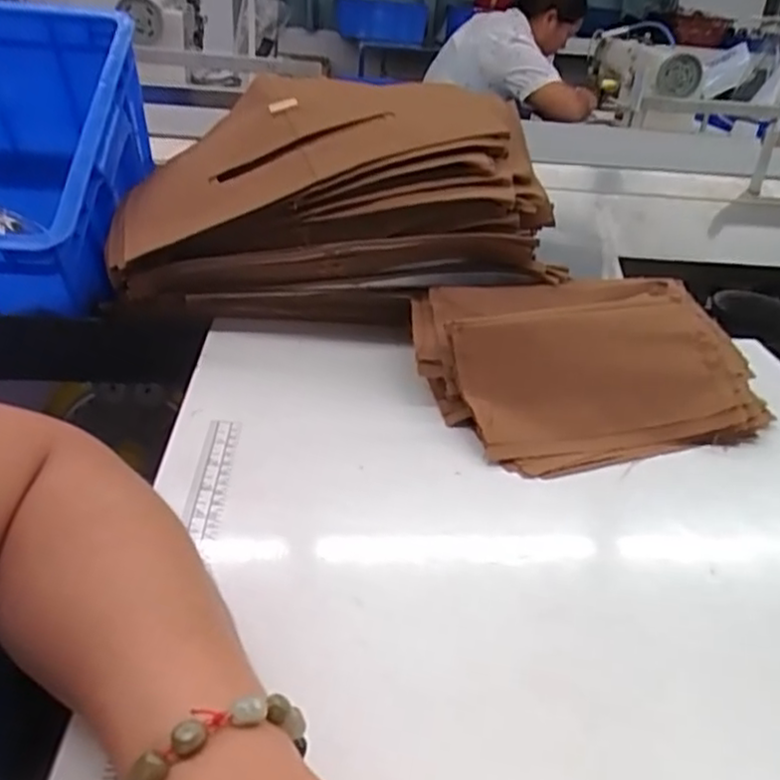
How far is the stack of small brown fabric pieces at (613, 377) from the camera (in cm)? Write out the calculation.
Edge pixels: (429, 388), (749, 368)
Actual span ~ 25.8 cm
Span in the image = sqrt((749 - 429)**2 + (388 - 368)**2) = 321 px
Focal length ~ 680 px
Depth = focal length * actual span / span in the image = 680 * 25.8 / 321 = 54.7 cm
